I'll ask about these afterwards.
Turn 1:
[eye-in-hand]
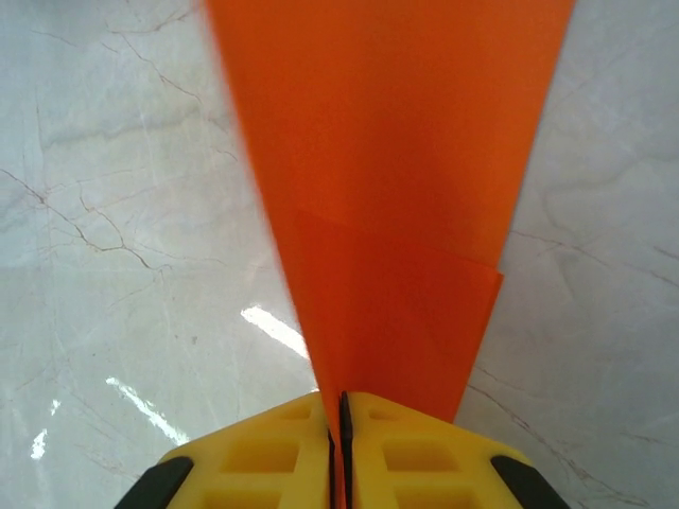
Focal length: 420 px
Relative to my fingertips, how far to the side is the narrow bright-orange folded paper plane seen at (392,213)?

Just about 0.011 metres to the right.

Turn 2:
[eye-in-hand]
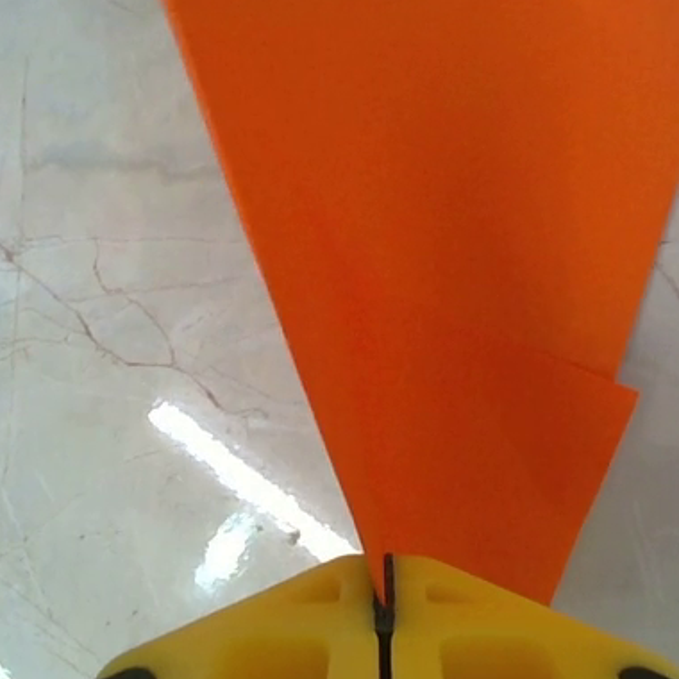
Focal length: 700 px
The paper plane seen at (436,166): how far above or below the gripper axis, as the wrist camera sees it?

Jog 0.046 metres up.

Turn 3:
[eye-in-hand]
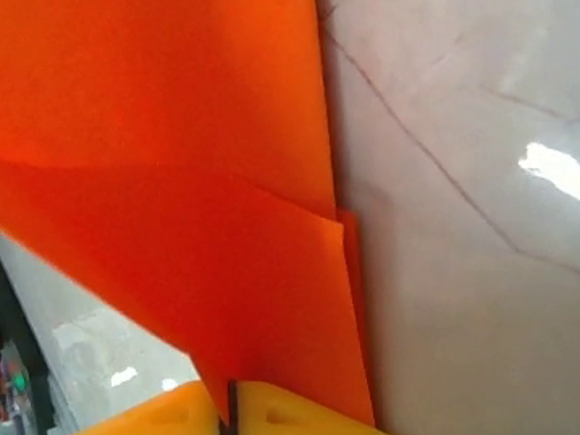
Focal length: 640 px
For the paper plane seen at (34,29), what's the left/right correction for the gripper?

From here, 0.019 metres to the left.

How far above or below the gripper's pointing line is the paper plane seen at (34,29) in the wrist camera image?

0.058 metres up in the wrist view.

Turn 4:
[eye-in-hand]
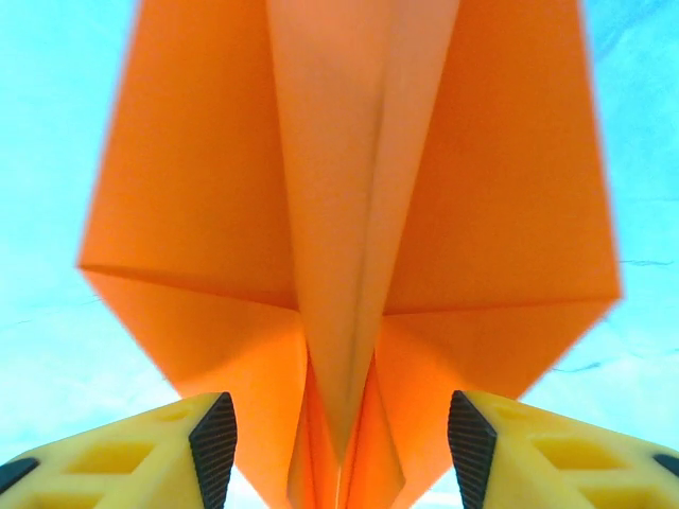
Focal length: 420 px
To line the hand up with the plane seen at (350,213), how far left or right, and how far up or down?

The move is 0.002 metres to the right and 0.040 metres up.

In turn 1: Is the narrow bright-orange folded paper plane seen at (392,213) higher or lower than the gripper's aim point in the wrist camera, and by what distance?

Should be 0.039 metres up.

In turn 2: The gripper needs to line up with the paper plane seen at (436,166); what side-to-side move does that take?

Close to 0.008 metres to the right.

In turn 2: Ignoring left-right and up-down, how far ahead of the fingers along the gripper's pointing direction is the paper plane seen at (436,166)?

0.046 metres forward.

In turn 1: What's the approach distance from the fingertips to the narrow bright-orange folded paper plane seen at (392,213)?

0.021 metres forward.

